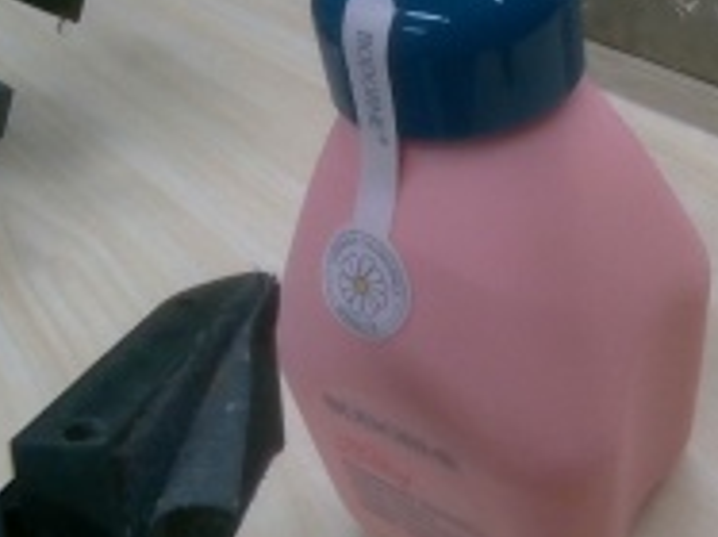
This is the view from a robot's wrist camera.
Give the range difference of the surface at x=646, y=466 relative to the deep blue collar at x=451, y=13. 5.9 centimetres
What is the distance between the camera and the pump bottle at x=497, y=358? 12.2 centimetres
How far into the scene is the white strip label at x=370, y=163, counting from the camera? 12.1 centimetres
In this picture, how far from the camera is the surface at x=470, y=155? 11.5 centimetres
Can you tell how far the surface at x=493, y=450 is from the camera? 13.0 centimetres
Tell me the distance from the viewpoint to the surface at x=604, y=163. 12.2 centimetres
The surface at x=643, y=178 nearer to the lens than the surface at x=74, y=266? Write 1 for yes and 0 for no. 1
